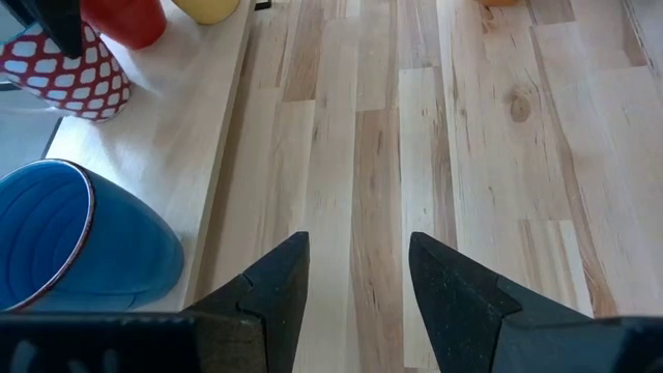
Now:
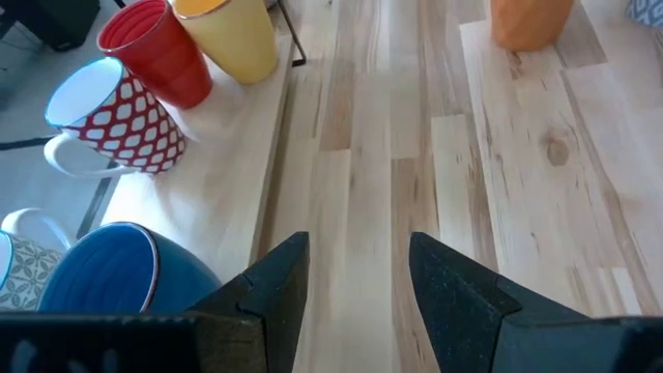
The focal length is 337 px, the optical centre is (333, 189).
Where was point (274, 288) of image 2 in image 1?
on the gripper
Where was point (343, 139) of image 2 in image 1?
[307, 89]
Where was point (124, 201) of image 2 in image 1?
[67, 147]
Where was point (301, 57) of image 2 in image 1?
[267, 1]
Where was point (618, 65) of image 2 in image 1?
[585, 24]
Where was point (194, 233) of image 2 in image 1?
[144, 183]
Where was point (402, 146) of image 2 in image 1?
[368, 98]
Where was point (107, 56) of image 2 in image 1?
out of view
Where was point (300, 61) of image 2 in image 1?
[265, 4]
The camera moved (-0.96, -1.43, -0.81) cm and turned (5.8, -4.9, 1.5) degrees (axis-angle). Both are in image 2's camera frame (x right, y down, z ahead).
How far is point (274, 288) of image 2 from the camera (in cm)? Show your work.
Same point in image 1: it moves with the camera, so can't triangulate
Depth ~ 6.7 cm
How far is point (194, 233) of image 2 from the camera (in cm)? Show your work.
Same point in image 1: (144, 183)
Lens distortion: small
Corrected for the turn = (144, 183) rotated by (-5.8, 4.9, -1.5) degrees = (180, 221)
Shift in x = 180 - 194 = -14 px
Pixels from centre = 180 - 333 = -153 px
Depth = (focal length * move right - pixels from centre * move ahead) / shift = (337 * (-0.96) - (-153) * (-0.81)) / (-14) = (-323.52 - 123.93) / (-14) = -447.45 / (-14) = 32.0 cm
